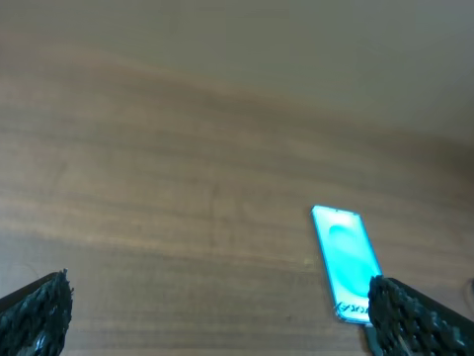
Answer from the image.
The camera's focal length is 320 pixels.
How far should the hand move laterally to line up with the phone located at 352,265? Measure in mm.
Maybe 141 mm right.

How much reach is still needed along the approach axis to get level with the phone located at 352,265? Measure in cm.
20.9 cm more.

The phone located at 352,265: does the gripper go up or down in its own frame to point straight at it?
Move the gripper down.

